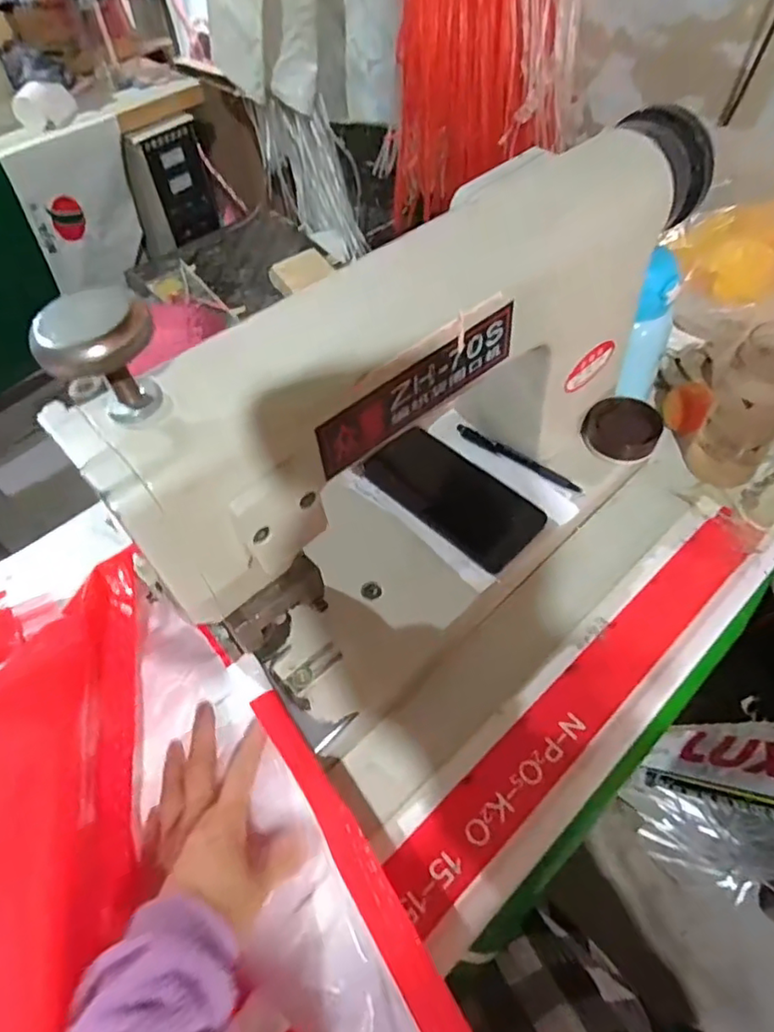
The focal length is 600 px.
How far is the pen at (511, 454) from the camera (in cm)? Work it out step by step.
Opposite edges: (456, 427), (582, 491)
Real size parallel to the image plane: about 13.6 cm
Apparent size = sqrt((582 - 456)^2 + (491 - 427)^2) = 141 px
Distance from the camera = focal length * real size / apparent size = 600 * 13.6 / 141 = 57.9 cm
